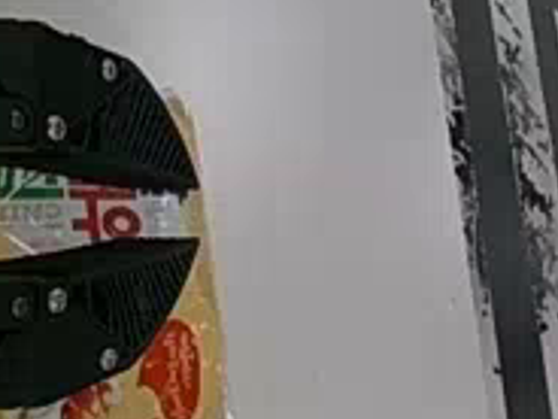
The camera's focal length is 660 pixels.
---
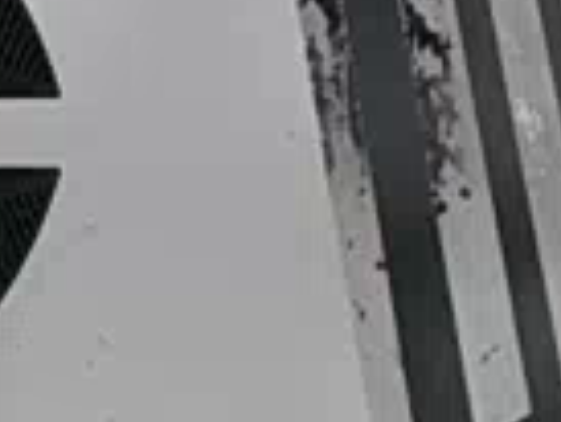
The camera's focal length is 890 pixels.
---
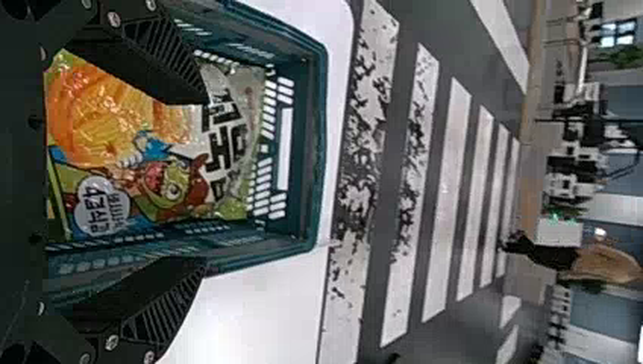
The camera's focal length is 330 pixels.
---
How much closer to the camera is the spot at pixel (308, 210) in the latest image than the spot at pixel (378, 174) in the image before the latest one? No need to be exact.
189 centimeters
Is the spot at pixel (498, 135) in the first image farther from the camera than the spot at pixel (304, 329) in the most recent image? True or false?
true
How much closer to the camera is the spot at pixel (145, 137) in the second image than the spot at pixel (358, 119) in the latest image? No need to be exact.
146 centimeters
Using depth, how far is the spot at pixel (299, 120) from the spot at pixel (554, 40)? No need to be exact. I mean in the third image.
706 centimeters
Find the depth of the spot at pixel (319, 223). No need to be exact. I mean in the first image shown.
47 centimeters
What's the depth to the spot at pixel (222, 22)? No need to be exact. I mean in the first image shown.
45 centimeters
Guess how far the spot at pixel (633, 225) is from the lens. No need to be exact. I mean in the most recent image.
1090 centimeters
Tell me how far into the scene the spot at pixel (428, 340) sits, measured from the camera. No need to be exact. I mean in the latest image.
310 centimeters
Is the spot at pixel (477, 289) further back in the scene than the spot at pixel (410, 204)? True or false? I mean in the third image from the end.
true
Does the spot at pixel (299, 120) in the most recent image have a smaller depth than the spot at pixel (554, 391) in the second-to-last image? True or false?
true
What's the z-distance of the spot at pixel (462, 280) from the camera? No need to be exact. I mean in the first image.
57 centimeters
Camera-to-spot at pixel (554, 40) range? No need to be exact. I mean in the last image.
562 centimeters
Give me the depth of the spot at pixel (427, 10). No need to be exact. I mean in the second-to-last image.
264 centimeters
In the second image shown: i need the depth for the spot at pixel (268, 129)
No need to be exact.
55 centimeters
